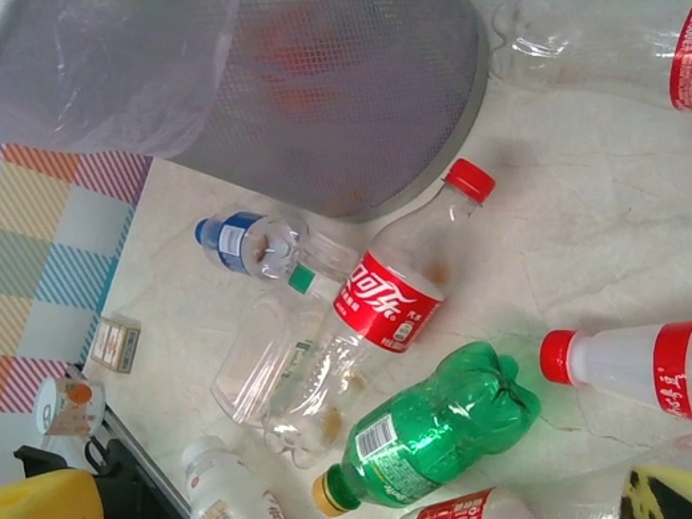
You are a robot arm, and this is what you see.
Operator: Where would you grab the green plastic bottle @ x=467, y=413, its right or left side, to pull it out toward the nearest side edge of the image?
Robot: Right
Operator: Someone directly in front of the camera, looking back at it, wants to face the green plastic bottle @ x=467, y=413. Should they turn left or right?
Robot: Left
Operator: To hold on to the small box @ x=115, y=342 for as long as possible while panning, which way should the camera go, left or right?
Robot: Left
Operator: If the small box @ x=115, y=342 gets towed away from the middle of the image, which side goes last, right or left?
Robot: Right
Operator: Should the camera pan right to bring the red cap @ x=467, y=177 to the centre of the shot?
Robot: Yes
